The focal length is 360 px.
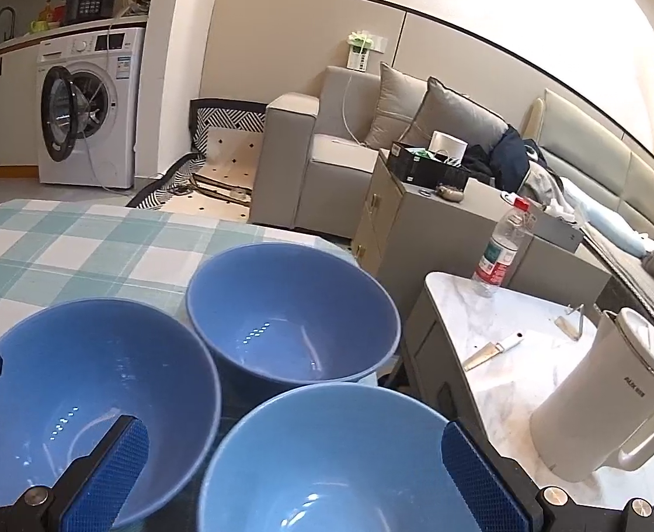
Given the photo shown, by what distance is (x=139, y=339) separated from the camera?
8.84 inches

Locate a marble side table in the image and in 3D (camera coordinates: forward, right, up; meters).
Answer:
(501, 325), at (0.654, 0.353, -0.108)

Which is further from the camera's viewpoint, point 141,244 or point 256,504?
point 141,244

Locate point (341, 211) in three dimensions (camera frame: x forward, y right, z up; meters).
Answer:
(1.424, 0.059, 0.219)

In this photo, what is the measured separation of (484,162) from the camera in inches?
57.08

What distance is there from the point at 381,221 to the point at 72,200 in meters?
1.48

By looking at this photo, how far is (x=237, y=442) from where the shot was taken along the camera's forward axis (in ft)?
0.53

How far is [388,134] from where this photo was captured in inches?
65.67

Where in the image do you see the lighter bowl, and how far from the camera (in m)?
(349,524), 0.193 m

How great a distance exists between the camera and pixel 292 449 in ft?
0.64

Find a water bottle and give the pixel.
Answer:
[501,249]

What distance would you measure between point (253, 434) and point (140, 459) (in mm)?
92

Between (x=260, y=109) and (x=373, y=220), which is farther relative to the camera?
(x=260, y=109)

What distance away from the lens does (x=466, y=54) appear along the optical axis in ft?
5.57

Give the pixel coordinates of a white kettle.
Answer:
(612, 401)

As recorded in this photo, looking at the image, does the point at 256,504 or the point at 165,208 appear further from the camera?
the point at 165,208

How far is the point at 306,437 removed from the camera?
201mm

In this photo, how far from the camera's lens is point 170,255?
0.43 metres

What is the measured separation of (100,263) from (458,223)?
2.315 ft

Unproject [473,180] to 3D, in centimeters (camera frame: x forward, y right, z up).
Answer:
(113.6, 50.2, 30.5)

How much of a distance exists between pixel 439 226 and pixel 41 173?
1944mm
